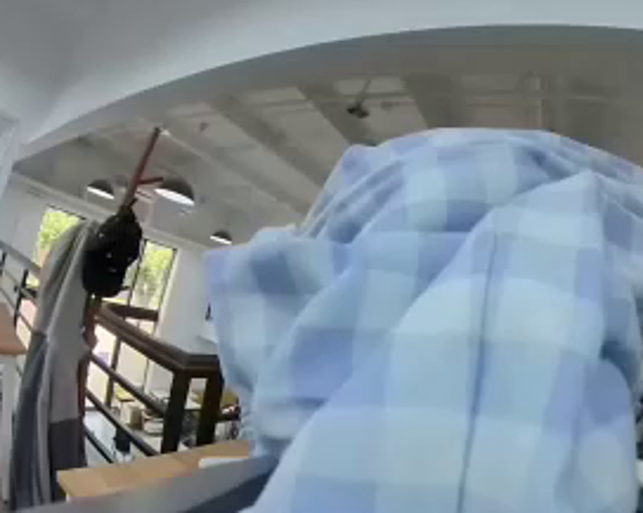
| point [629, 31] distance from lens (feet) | 2.0 |
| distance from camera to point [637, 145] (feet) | 8.0 |
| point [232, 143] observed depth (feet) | 18.3 |
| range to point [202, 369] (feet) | 4.1 |
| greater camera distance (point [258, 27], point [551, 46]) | point [258, 27] |
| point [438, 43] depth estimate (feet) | 3.2 |
